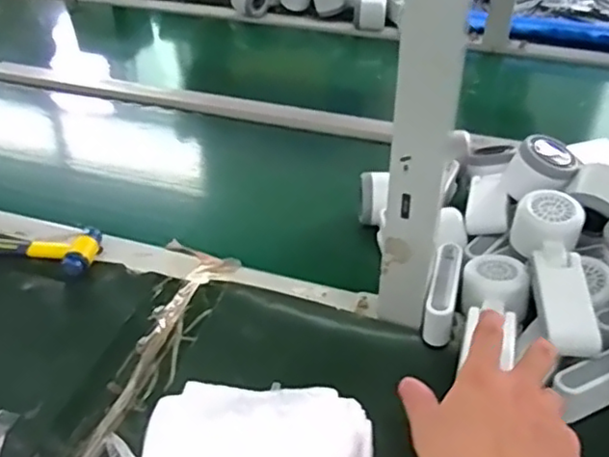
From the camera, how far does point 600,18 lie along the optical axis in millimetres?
1089

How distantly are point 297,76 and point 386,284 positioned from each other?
48.82 inches

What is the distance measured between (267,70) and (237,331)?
123.9 centimetres

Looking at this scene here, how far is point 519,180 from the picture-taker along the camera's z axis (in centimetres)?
63.1

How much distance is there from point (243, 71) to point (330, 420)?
4.476 feet

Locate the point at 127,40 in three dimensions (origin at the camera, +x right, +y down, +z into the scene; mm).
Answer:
(-393, -419, 1397)

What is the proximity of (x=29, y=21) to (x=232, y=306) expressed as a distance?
1602 mm

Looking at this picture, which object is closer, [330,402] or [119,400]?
[330,402]

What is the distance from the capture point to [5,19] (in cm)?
178.8

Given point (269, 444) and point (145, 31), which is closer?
point (269, 444)

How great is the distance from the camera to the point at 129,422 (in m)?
0.497

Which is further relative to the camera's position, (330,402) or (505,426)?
(330,402)

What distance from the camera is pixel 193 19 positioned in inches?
54.43

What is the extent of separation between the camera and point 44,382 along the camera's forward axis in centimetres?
54.1

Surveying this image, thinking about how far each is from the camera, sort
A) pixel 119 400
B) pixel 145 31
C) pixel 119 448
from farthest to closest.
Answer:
pixel 145 31 > pixel 119 400 > pixel 119 448

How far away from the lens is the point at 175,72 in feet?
5.050

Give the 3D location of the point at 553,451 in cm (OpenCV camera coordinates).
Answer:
(14.5, 12.9, 36.5)

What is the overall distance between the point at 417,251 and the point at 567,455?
19.5 cm

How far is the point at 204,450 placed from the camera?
1.379ft

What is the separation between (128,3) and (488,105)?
756 millimetres

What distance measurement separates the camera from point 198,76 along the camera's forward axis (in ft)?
5.397

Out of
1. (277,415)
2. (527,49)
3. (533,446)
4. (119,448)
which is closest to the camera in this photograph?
(533,446)

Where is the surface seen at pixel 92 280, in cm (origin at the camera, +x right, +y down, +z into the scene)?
(-21.7, 5.3, 64.3)
